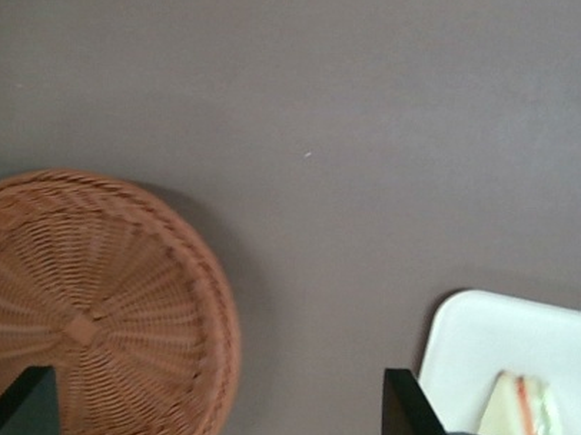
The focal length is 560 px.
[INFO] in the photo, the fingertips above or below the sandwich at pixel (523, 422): above
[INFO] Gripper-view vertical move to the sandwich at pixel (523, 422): down
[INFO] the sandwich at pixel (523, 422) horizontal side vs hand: right
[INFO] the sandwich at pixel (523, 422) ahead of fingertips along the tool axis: 12 in
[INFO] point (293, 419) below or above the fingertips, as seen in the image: below
